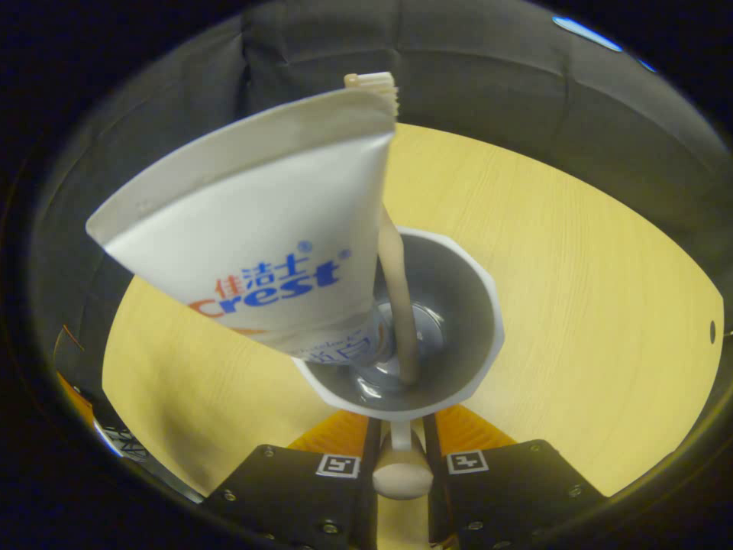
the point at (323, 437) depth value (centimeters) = 8.7
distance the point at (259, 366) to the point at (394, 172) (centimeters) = 27.8
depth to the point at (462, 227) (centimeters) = 22.1
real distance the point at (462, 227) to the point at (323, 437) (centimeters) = 22.3
